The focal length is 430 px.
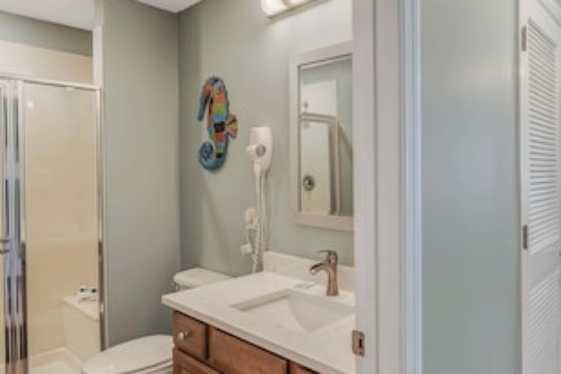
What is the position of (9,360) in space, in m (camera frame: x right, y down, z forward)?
(-1.44, 0.96, 2.70)

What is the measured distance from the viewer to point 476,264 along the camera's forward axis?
116cm

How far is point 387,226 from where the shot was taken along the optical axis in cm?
90

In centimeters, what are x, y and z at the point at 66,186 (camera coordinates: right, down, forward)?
(-128, -1, 293)

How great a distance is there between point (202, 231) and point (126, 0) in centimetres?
150

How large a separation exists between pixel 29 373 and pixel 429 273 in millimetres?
2736

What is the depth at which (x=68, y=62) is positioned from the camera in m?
3.39

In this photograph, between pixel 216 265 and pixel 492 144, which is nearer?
pixel 492 144

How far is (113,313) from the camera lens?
2.76m

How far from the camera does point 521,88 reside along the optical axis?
139 centimetres

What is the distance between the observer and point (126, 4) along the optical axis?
2.80 m

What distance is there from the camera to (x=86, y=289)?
2.99 meters

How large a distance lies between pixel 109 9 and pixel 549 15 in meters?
2.43

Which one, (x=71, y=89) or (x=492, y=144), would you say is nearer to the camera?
(x=492, y=144)

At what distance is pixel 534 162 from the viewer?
155cm

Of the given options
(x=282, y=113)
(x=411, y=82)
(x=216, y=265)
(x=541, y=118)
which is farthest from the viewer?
(x=216, y=265)

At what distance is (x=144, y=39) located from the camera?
114 inches

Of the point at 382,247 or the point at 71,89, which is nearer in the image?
the point at 382,247

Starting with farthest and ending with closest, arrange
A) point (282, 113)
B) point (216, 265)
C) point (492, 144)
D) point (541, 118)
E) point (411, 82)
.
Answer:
point (216, 265) > point (282, 113) > point (541, 118) > point (492, 144) > point (411, 82)

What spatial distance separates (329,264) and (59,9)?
253cm

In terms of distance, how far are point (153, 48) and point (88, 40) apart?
0.85m

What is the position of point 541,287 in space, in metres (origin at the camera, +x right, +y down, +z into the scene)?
(1.10, 0.42, 1.63)

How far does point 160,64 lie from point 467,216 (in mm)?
2401
